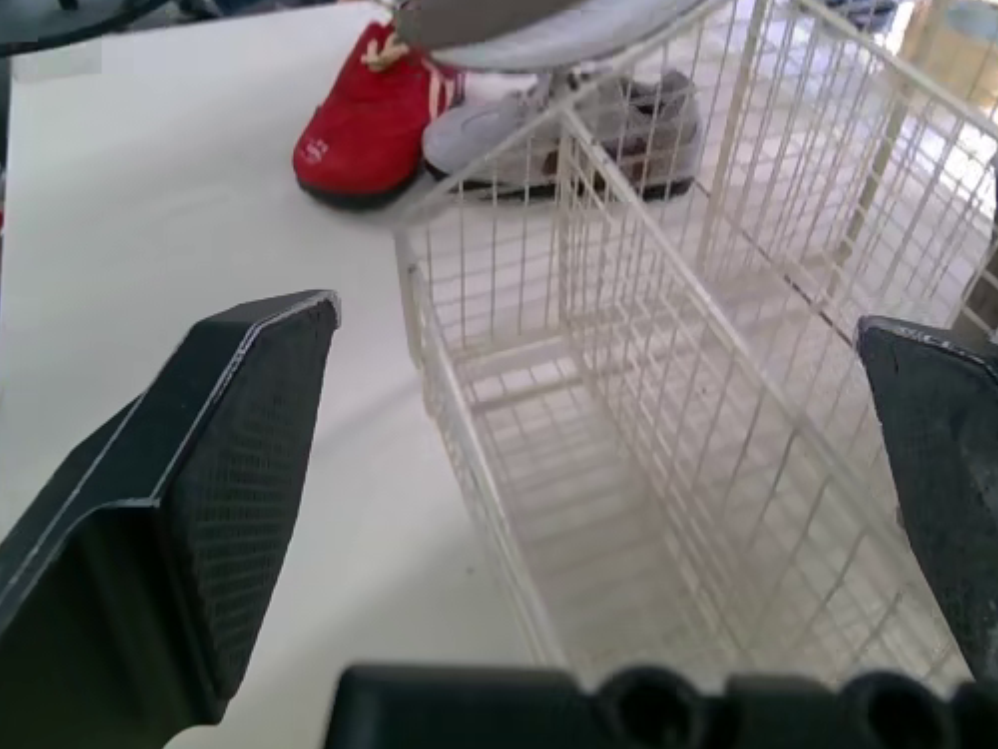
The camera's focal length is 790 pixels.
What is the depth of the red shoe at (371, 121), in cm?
45.0
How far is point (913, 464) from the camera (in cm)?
8.7
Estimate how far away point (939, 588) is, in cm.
8.0
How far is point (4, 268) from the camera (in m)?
0.424
